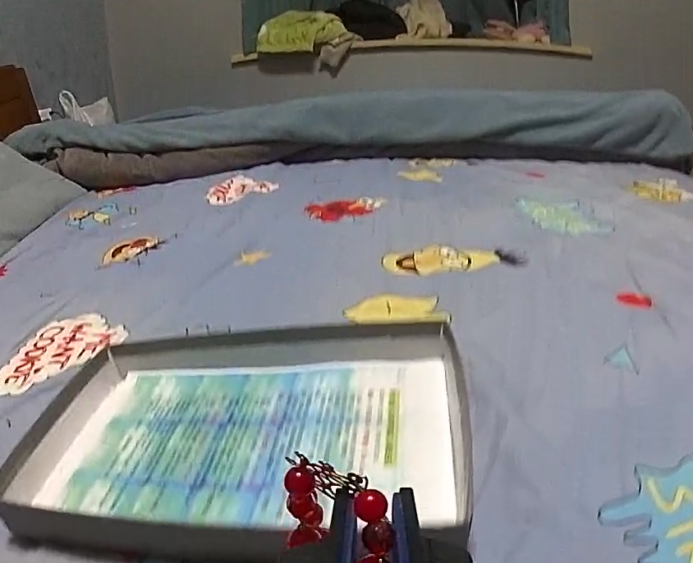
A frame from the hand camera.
From the camera's point of view, is the point at (143, 196) more than 18 inches away?
(a) Yes
(b) No
Answer: a
From the camera's point of view, is the point at (223, 76) more than 44 inches away?
(a) Yes
(b) No
Answer: a
From the camera's point of view, is the red beaded earring at (374, 540) more than 3 inches away?
(a) No
(b) Yes
Answer: b
From the camera's point of view, is the point at (334, 308) more than 30 inches away?
(a) Yes
(b) No
Answer: b
From the camera's point of view, is the blurred printed sheet at (245, 437) more than 27 inches away?
(a) Yes
(b) No
Answer: b
From the camera's point of view, is the point at (438, 185) more than 21 inches away?
(a) Yes
(b) No
Answer: a
How far into the scene is the point at (24, 38), counting from the camera?
(a) 62.8 inches
(b) 108.9 inches
Answer: a
what is distance of the point at (459, 383) to the camera
(a) 20.9 inches
(b) 11.7 inches
Answer: b
